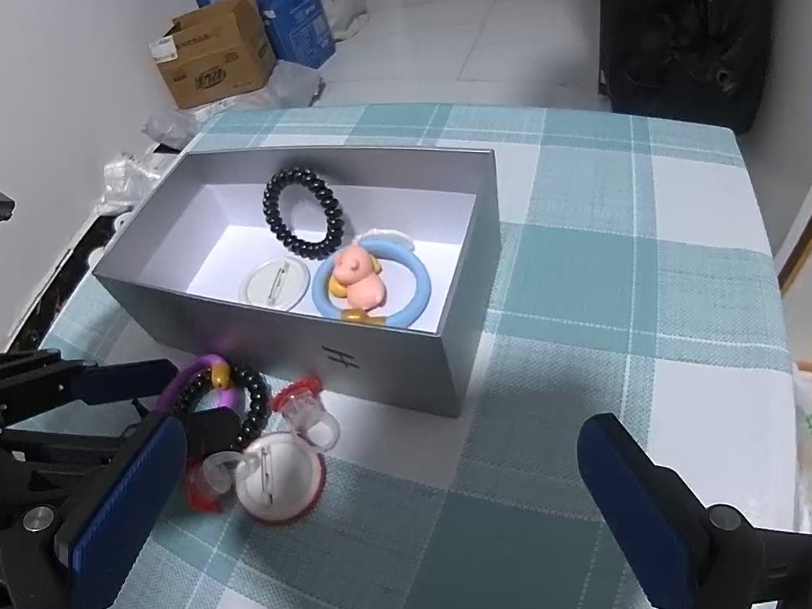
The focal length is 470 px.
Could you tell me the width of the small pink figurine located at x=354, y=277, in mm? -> 25 mm
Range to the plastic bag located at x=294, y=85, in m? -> 1.162 m
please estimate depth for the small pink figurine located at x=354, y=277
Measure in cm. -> 22.8 cm
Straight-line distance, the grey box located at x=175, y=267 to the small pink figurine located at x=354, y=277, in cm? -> 11.6 cm
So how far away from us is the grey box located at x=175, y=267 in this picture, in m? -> 0.263 m
